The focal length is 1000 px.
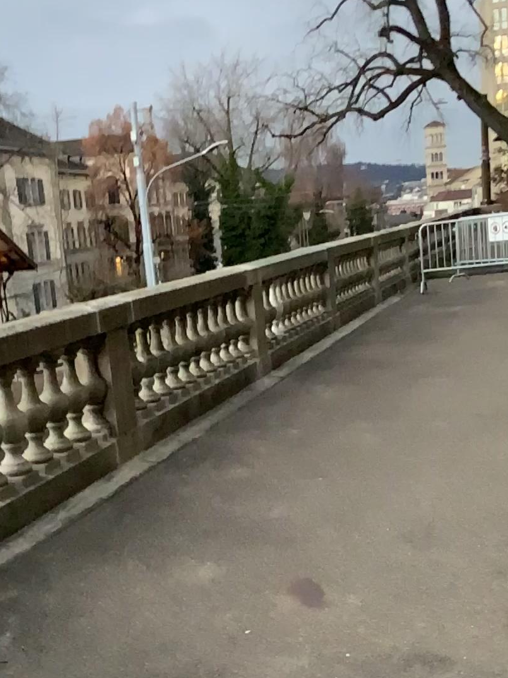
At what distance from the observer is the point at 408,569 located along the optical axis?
413 cm

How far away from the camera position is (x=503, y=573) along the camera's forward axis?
13.0ft

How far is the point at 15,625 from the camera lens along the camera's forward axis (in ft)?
13.1

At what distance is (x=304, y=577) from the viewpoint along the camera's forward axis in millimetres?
4100

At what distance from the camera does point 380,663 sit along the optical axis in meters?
3.30
